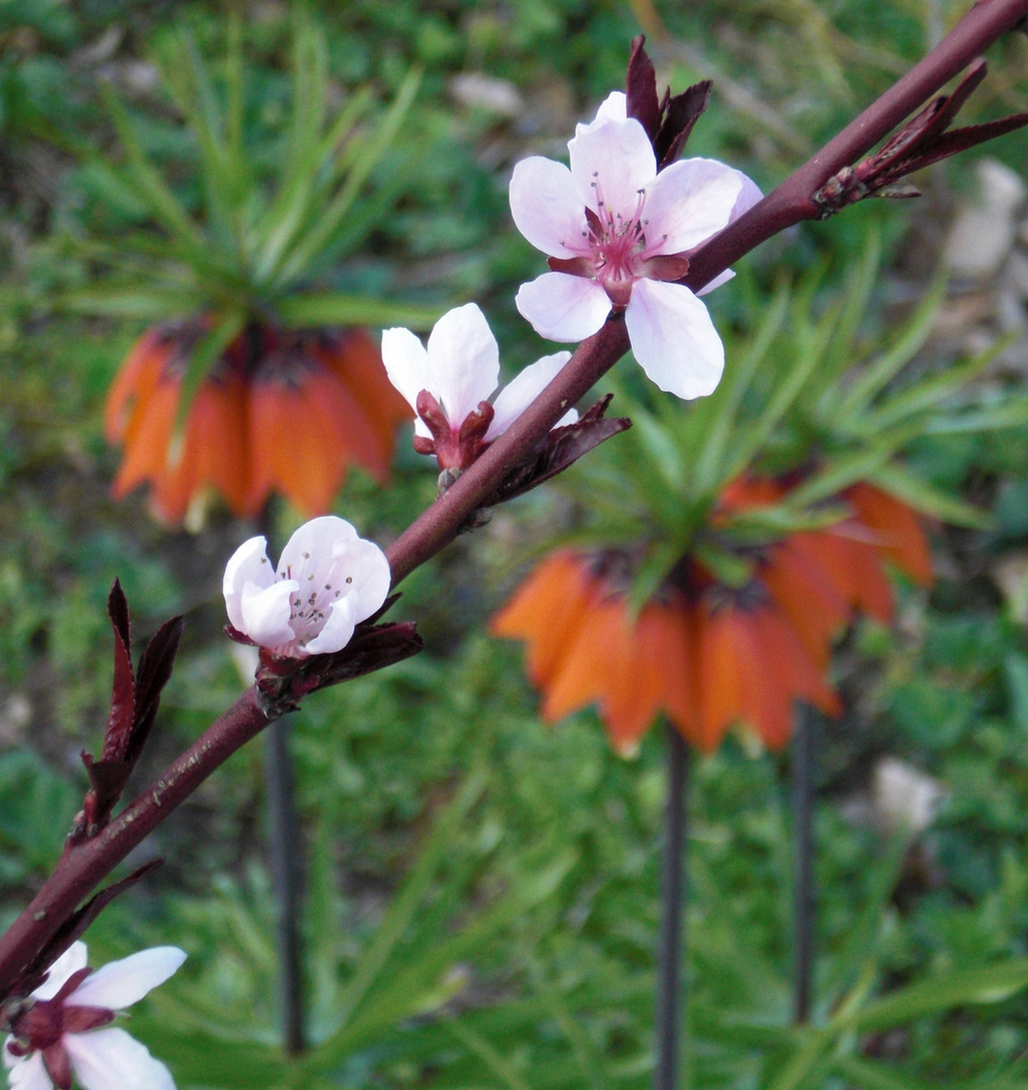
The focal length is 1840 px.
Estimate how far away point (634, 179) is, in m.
0.23
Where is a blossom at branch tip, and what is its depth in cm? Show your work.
Pixel: (627, 244)
Edges: (579, 124), (686, 397)
Size in pixels = sqrt((686 - 579)^2 + (397 - 124)^2) = 293 px
True size ≈ 3.7 cm
Distance from the camera = focal length * true size / size in pixels = 1840 * 3.7 / 293 = 23.2 cm
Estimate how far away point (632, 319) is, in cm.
23.1
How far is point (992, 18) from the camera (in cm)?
22.5
